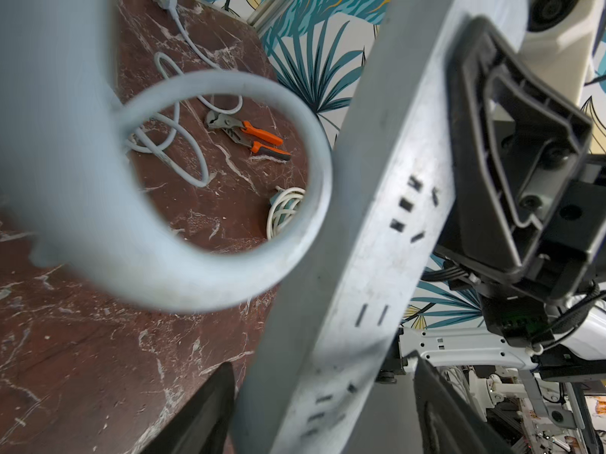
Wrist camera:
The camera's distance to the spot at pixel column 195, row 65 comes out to 48.9cm.
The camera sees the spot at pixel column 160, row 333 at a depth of 31.4cm.
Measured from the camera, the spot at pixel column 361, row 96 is 7.5cm away.
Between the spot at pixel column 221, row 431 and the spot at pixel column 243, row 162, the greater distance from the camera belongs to the spot at pixel column 243, row 162.
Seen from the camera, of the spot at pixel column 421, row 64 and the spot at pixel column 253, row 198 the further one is the spot at pixel column 253, row 198.
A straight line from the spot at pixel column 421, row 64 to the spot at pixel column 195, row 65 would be 54.1cm long.
